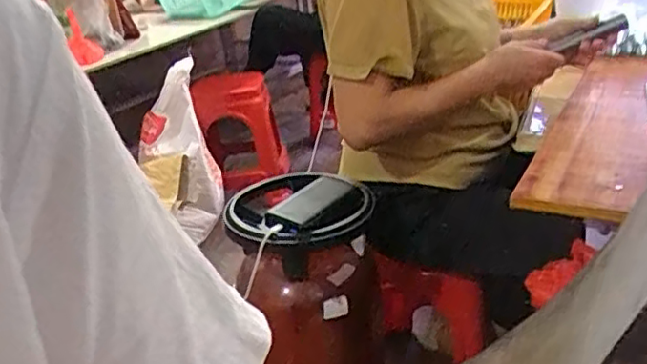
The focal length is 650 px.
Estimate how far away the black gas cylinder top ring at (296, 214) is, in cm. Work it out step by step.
Endpoints: (223, 214), (374, 203)
True size ≈ 23.3 cm
Size in pixels = √((374 - 223)² + (214 - 203)²) = 151 px
Depth = focal length · true size / size in pixels = 650 · 23.3 / 151 = 100.3 cm
